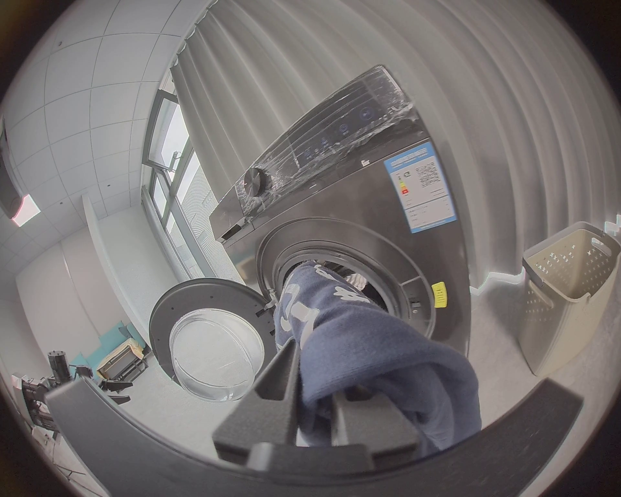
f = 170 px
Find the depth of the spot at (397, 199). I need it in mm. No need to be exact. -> 210
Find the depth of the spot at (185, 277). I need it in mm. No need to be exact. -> 3077
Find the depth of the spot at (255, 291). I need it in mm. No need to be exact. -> 481
